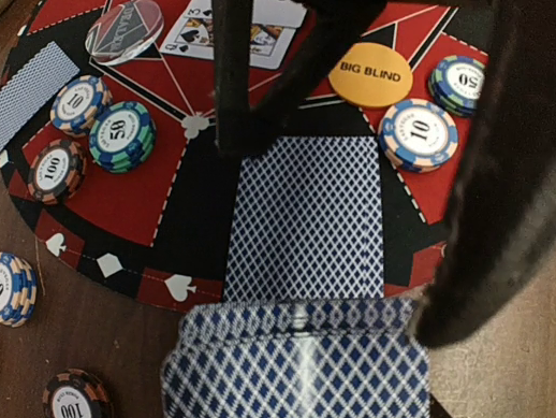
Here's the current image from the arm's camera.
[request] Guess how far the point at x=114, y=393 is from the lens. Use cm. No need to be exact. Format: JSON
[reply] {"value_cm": 15}
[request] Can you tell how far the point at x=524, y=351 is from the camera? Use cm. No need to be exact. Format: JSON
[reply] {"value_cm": 14}
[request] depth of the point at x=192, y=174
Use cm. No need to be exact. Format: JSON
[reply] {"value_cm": 18}
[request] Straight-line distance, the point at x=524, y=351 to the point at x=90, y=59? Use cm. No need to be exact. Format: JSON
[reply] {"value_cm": 33}
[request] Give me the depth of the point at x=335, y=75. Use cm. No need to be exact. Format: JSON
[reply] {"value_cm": 19}
